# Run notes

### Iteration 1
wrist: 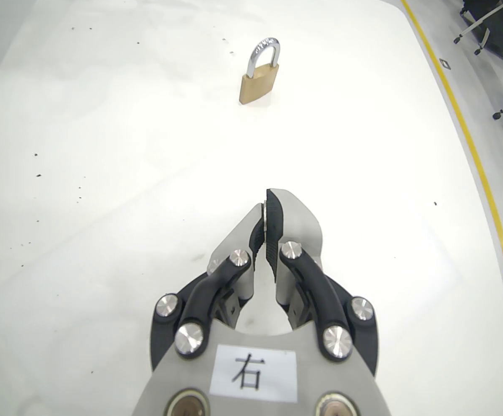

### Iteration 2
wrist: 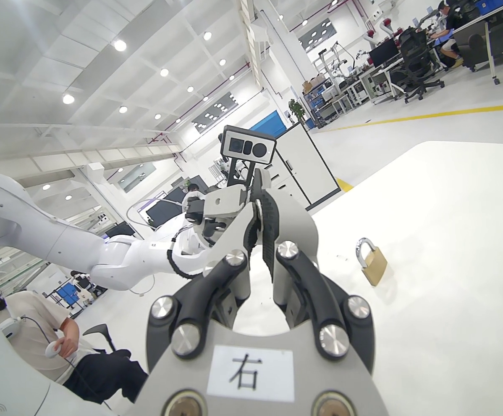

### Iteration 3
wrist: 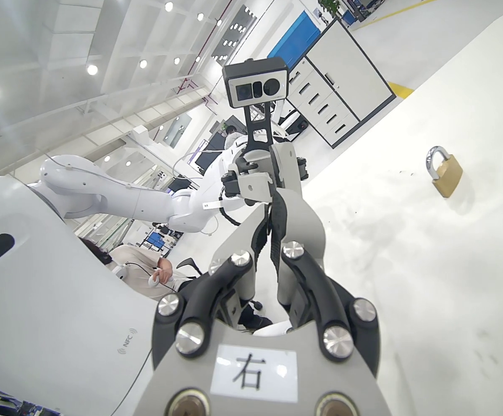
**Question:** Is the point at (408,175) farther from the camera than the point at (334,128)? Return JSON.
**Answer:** {"estimate": false}

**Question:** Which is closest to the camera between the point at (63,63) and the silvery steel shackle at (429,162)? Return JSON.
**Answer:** {"estimate": "silvery steel shackle at (429,162)"}

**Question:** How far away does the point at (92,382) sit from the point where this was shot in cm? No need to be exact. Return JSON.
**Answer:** {"estimate_cm": 27}

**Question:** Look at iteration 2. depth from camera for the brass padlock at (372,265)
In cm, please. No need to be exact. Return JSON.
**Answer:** {"estimate_cm": 27}

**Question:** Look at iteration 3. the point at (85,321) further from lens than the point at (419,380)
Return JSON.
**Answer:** {"estimate": true}

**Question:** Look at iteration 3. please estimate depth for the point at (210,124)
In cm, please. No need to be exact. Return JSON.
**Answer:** {"estimate_cm": 609}

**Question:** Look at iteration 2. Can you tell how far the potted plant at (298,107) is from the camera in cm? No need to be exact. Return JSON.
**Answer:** {"estimate_cm": 574}

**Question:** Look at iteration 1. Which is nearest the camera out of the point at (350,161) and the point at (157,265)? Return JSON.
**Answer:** {"estimate": "point at (157,265)"}

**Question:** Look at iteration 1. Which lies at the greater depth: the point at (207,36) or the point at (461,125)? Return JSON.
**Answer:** {"estimate": "point at (461,125)"}

